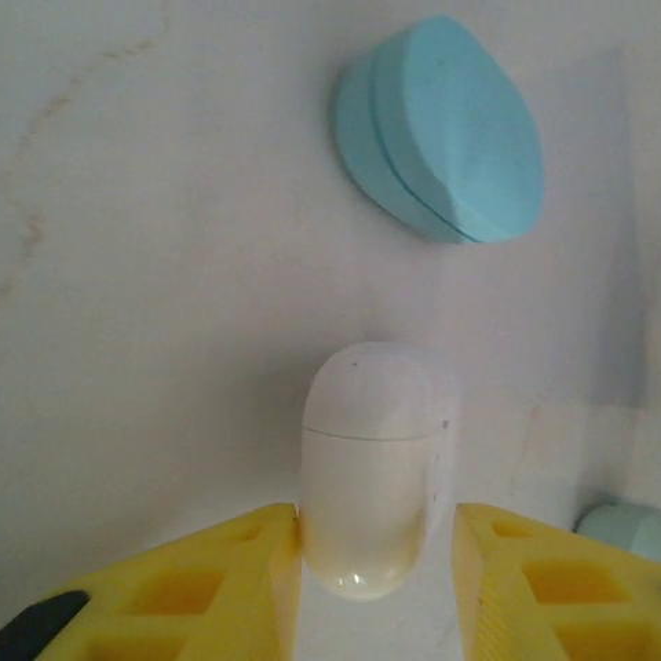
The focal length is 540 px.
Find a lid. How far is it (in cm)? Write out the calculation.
Location: (457, 137)
Endpoints: (406, 31), (510, 238)
Apparent size = √((510 - 406)² + (238 - 31)²) = 232 px
Actual size ≈ 5.4 cm
Distance from the camera = focal length · actual size / apparent size = 540 · 5.4 / 232 = 12.6 cm
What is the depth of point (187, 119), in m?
0.099
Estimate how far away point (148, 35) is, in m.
0.093
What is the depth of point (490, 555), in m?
0.071
